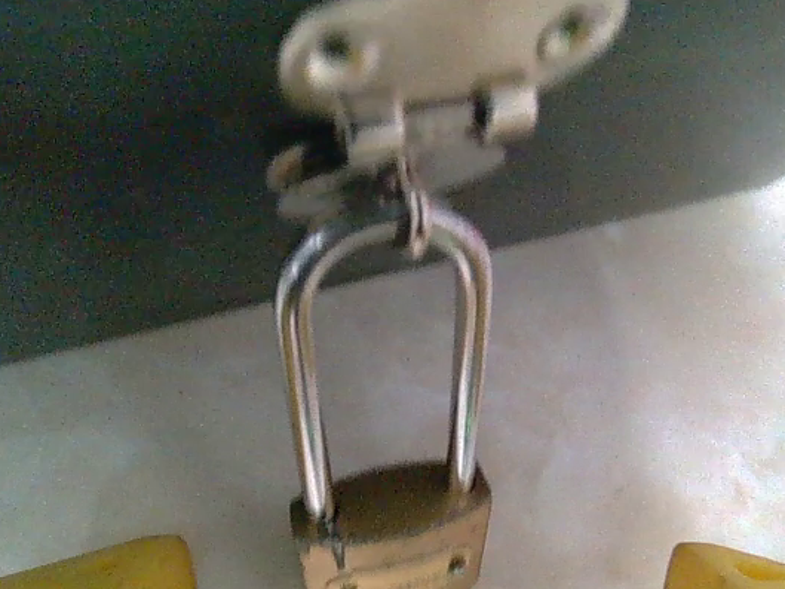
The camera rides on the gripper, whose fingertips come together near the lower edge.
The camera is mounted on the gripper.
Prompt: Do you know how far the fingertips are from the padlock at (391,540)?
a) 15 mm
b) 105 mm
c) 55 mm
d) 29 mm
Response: a

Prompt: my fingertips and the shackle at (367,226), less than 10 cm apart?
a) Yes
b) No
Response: a

